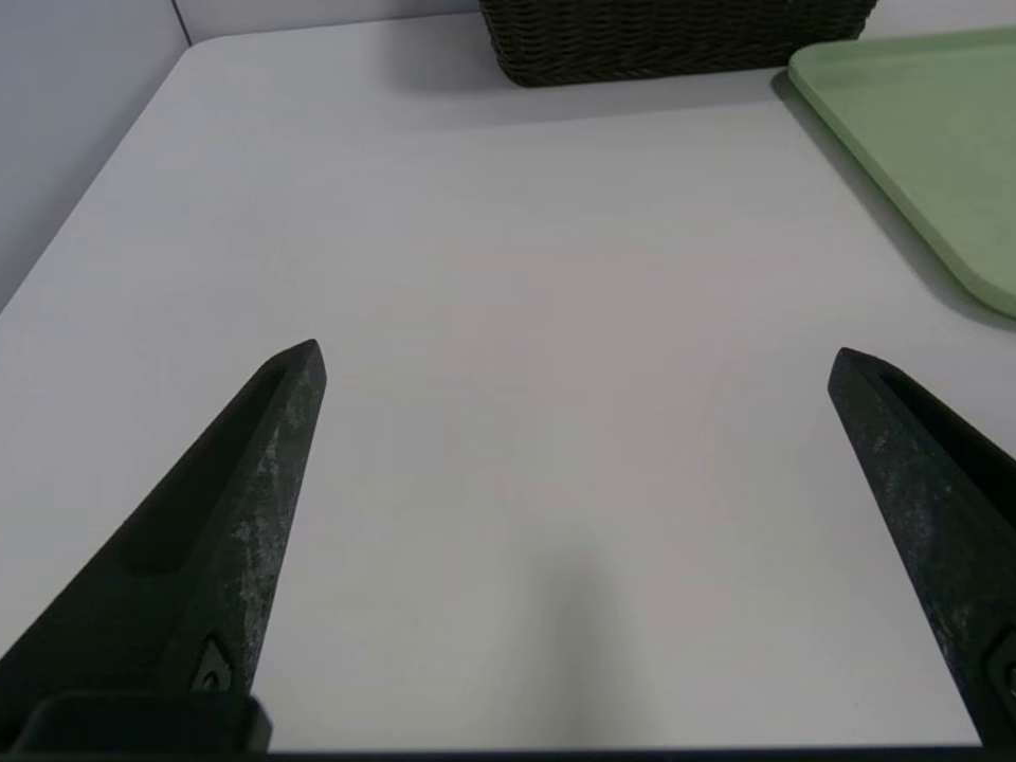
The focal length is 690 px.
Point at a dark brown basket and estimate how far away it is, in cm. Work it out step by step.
Pixel: (567, 40)
Edges: (493, 43), (813, 43)
Span in the image = 813 - 493 = 320 px
Physical span ≈ 20.5 cm
Depth = focal length · physical span / span in the image = 690 · 20.5 / 320 = 44.2 cm
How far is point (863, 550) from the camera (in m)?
0.20
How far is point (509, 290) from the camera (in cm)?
30.2
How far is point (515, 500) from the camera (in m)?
0.23
